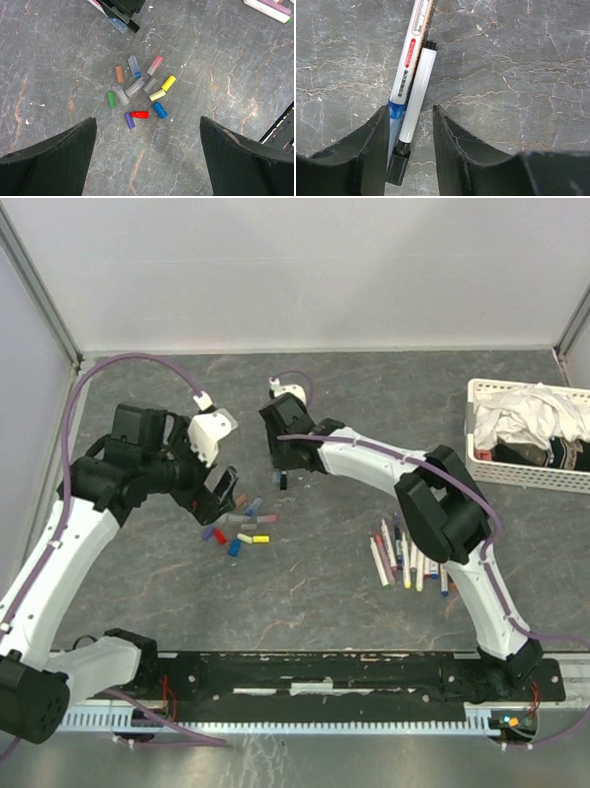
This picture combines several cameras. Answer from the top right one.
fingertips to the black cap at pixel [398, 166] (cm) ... 4.8
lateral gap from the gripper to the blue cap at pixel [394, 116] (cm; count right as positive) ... -1.2
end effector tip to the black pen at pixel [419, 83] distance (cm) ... 1.9
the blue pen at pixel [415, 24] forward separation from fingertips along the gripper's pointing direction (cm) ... 4.2
